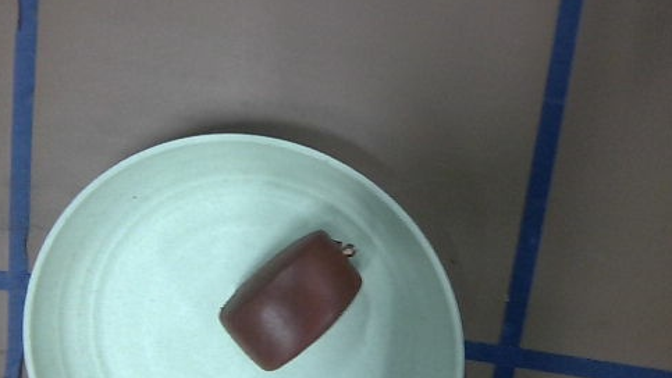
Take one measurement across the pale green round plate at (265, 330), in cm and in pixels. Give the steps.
Physical size ≈ 19.5 cm
Opposite edges: (25, 330), (461, 330)
Size in the image = 461 - 25 = 436 px
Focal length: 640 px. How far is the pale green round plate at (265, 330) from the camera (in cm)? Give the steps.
Depth = focal length · physical size / size in the image = 640 · 19.5 / 436 = 28.6 cm
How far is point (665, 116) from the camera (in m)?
0.283
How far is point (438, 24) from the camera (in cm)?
28.2
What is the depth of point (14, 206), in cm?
30.7
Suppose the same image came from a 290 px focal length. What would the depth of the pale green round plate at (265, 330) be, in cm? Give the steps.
Depth = focal length · physical size / size in the image = 290 · 19.5 / 436 = 13.0 cm
